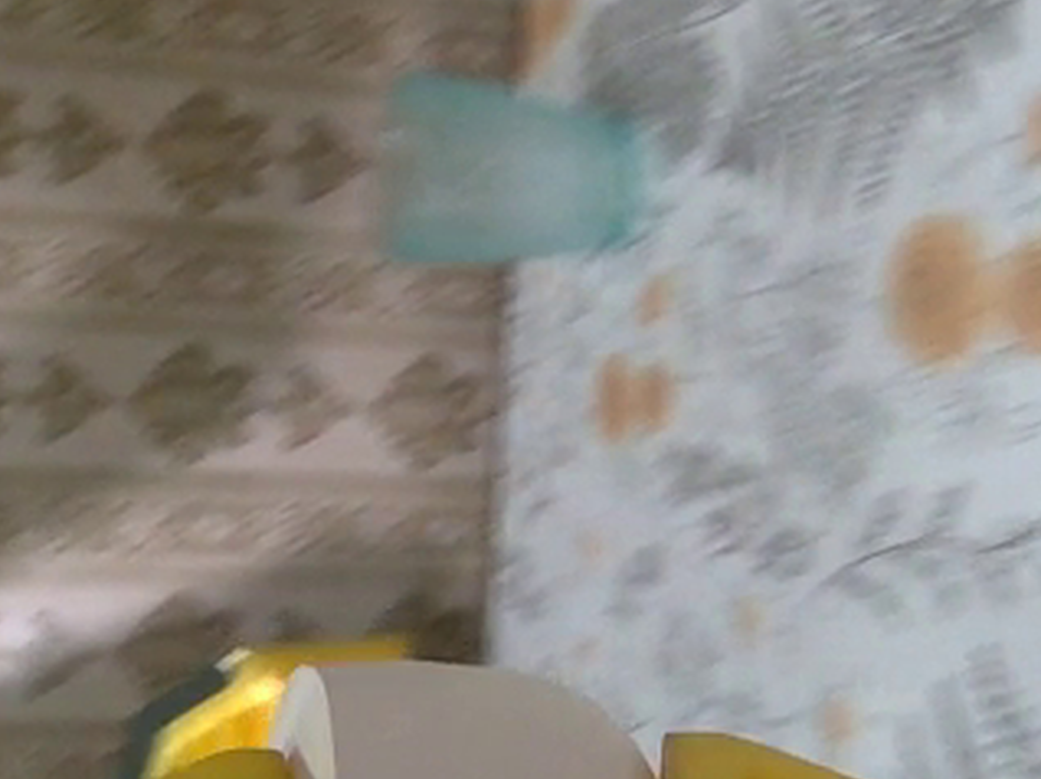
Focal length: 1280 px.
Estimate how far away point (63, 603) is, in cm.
70.8
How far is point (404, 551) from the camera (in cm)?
75.9
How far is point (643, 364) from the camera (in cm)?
51.5
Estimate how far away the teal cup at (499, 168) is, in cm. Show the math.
Physical size ≈ 10.7 cm
Edge pixels: (384, 168), (643, 168)
Size in pixels = 643 - 384 = 259 px
Distance = focal length * physical size / size in pixels = 1280 * 10.7 / 259 = 52.9 cm
